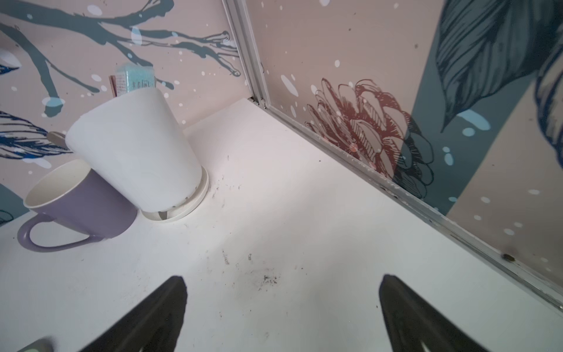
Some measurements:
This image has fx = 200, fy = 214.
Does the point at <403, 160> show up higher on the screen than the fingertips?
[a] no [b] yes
b
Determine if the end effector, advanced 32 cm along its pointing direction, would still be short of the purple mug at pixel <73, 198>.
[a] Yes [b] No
b
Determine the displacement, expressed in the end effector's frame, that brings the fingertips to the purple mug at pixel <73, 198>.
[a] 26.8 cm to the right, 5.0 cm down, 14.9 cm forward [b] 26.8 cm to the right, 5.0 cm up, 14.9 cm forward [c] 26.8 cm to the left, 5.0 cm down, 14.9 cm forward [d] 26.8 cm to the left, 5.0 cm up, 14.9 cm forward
c
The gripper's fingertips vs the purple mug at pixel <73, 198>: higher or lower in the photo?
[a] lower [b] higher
a
